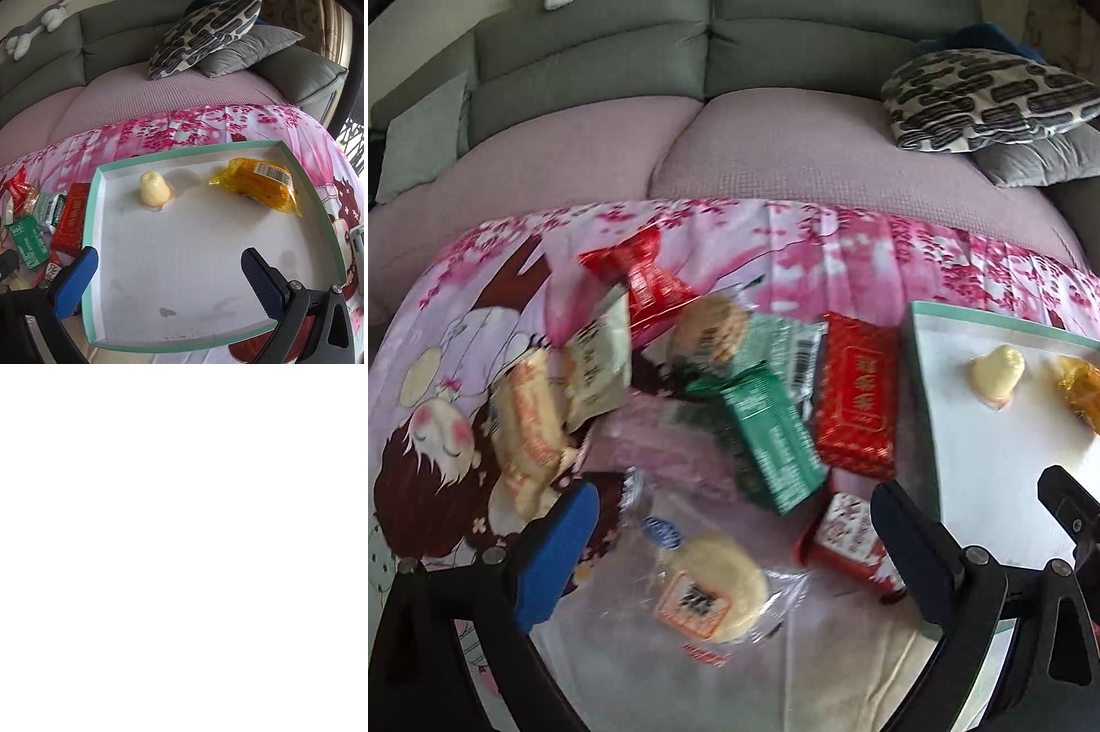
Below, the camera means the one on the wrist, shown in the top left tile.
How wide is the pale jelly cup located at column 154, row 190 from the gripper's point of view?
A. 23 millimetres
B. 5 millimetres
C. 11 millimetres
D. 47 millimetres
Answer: D. 47 millimetres
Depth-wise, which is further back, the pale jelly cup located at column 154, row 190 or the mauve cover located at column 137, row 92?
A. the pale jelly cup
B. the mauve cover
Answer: B. the mauve cover
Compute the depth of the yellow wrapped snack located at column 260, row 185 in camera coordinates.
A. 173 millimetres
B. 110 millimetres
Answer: A. 173 millimetres
